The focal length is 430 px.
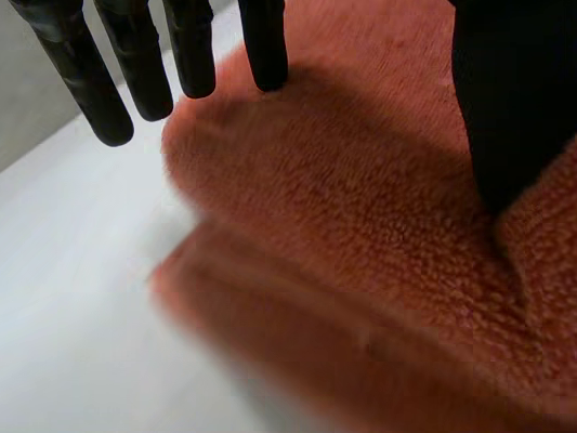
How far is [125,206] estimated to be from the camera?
0.279 metres

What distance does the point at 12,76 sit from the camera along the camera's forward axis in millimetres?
529

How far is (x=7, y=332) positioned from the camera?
230 mm

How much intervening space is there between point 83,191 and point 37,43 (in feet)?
1.082

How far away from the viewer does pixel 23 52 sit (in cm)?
52.7

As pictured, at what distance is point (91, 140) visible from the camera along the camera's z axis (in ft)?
1.455

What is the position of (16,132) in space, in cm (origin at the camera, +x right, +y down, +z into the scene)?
(-36.8, -11.4, 55.1)

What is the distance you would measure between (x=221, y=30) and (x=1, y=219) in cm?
35.1

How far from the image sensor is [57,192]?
363mm

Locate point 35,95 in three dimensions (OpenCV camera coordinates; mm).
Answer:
(-342, -163, 550)

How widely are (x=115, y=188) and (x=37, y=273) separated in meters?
0.079

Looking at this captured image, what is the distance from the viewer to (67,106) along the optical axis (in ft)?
1.889

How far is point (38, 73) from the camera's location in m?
0.545

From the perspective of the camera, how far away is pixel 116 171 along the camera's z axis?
1.100ft

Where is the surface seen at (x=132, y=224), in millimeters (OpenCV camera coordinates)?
(-95, 5, 255)
